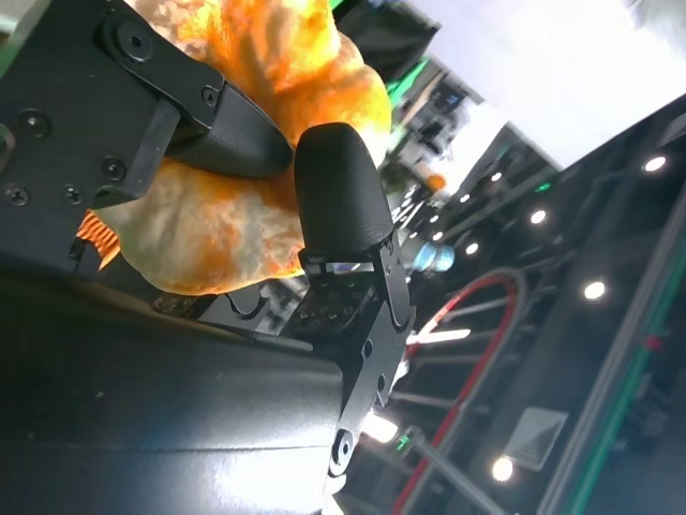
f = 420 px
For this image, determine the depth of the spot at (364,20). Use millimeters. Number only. 1336
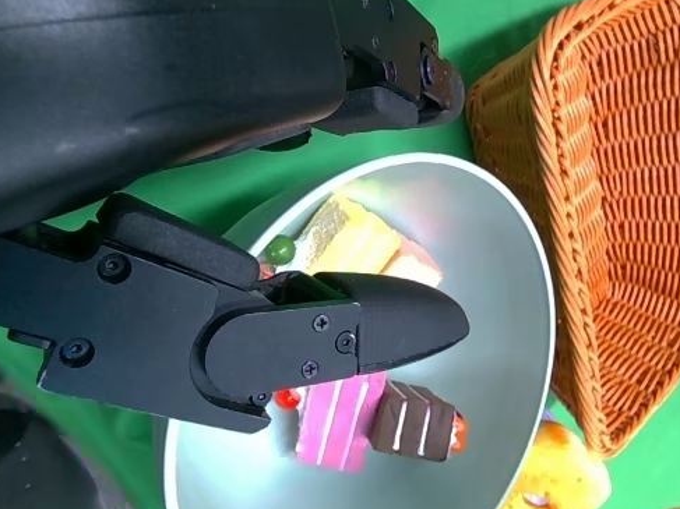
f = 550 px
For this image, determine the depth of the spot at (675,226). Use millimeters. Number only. 415
